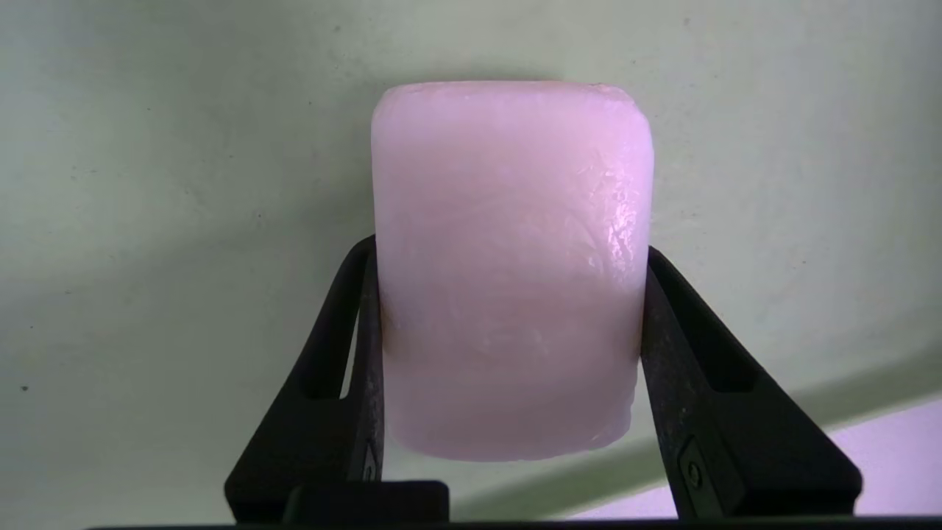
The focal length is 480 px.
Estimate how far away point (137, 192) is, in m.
0.13
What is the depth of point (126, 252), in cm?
13.1
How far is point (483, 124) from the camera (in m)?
0.10
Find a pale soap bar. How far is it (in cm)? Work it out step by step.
Pixel: (508, 272)
Edges: (512, 81), (512, 460)
Size in pixels = 460 − 81 = 379 px
Actual size ≈ 9.0 cm
Distance = focal length × actual size ÷ size in pixels = 480 × 9.0 ÷ 379 = 11.4 cm
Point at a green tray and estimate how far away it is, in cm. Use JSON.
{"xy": [146, 184], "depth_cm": 12.7}
